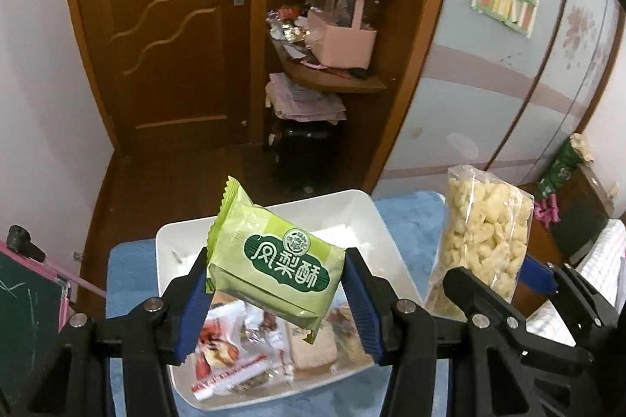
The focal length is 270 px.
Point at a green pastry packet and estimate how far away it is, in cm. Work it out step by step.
Pixel: (262, 259)
Endpoints: (249, 303), (289, 222)
Apparent size = √((289 − 249)² + (303 − 222)²) = 90 px
True size ≈ 3.7 cm
Depth = focal length × true size ÷ apparent size = 270 × 3.7 ÷ 90 = 11.1 cm
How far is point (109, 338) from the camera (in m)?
0.062
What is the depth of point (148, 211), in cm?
122.1
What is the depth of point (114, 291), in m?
0.347
